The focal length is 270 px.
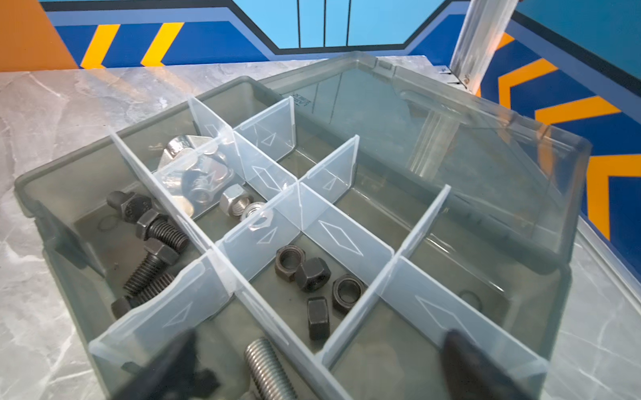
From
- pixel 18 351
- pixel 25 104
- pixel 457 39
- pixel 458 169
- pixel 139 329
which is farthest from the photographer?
pixel 457 39

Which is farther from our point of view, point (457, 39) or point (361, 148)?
point (457, 39)

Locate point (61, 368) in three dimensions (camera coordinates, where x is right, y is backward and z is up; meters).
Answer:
(-0.150, -0.159, -0.091)

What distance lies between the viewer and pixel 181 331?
0.157 meters

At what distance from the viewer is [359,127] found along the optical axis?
303mm

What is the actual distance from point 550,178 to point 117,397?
334mm

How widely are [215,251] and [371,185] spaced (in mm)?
134

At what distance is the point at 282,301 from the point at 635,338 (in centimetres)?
22.7

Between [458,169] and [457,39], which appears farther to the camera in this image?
[457,39]

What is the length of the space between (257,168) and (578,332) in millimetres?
239

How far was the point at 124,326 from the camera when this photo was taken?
0.395 feet

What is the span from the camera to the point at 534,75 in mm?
332

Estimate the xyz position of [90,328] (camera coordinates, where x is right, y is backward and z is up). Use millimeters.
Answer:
(-107, -127, -56)

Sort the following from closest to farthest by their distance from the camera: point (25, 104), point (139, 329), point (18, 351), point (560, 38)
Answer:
point (139, 329) → point (18, 351) → point (560, 38) → point (25, 104)

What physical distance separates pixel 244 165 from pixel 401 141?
167 millimetres

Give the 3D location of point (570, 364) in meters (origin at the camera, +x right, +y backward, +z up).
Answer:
(0.151, -0.165, -0.093)

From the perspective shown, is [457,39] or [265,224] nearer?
[265,224]

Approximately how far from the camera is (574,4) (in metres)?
0.282

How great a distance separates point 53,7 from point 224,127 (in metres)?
0.336

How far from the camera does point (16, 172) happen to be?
0.835ft

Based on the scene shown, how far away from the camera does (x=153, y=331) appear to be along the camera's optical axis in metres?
0.137

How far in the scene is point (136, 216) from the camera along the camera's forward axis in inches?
8.20

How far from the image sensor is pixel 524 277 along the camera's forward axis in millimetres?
175
